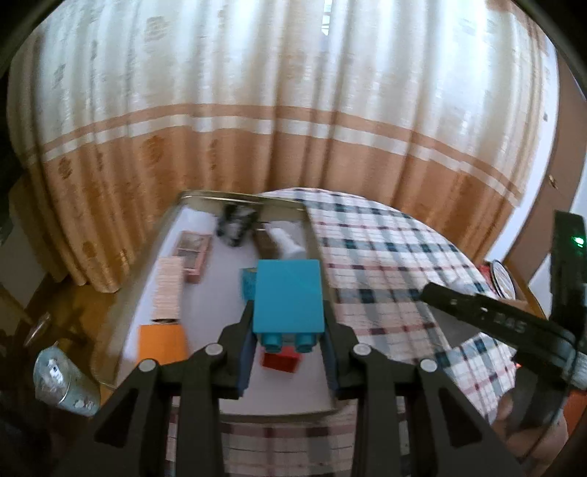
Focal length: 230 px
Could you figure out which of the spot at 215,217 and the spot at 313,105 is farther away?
the spot at 313,105
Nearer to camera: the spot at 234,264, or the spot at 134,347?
the spot at 134,347
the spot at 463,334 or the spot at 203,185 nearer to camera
the spot at 463,334
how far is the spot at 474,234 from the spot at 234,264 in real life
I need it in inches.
31.3 in
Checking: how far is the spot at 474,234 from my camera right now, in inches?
23.0 in
